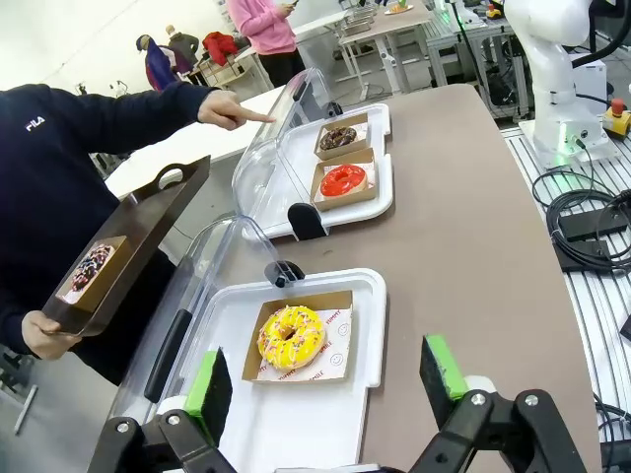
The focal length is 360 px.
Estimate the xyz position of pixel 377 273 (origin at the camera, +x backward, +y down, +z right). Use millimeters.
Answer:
(-491, 45, 87)

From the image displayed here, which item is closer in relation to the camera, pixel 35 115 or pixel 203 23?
pixel 35 115

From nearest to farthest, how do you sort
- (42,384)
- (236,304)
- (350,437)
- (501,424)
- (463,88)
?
(501,424) → (350,437) → (236,304) → (463,88) → (42,384)

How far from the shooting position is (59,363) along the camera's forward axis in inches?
85.33

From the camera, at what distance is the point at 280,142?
1.900 feet

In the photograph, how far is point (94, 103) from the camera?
61.6 cm

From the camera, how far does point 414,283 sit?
1.603 ft

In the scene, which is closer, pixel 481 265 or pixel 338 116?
pixel 481 265

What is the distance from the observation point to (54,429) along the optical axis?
1.695m

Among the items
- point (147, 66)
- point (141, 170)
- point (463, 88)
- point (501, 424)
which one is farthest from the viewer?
point (147, 66)

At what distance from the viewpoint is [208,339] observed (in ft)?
1.795

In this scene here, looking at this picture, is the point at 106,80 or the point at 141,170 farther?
the point at 106,80

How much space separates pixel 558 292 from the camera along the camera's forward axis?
38.0 cm

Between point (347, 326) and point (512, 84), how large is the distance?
2.393 metres

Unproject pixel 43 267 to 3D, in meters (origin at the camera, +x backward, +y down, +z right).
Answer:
(-0.503, 0.047, -0.480)

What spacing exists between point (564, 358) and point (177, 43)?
4223 millimetres

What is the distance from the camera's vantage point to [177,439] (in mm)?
82

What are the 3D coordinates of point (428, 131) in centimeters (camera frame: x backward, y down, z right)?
(-75.7, -24.9, 25.9)

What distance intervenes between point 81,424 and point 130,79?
377.8 centimetres

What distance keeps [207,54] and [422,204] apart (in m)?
3.846

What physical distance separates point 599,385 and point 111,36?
4862mm

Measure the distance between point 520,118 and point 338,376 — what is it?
2320mm

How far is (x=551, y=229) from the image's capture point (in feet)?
1.948
